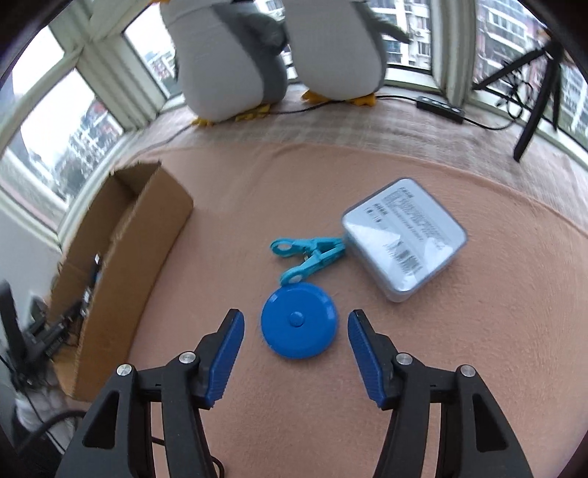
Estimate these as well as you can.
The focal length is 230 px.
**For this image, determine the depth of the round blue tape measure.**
13.7 cm

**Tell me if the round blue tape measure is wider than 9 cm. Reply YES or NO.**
NO

